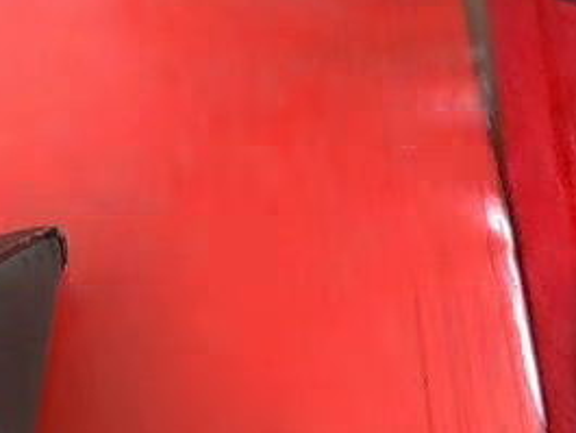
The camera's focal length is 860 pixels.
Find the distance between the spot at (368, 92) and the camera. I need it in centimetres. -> 12.4
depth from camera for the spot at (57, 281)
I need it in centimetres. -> 10.3
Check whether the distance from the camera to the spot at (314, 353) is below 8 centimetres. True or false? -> false
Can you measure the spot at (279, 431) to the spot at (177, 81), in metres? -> 0.056
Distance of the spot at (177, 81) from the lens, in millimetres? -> 128
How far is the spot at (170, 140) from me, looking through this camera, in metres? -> 0.121
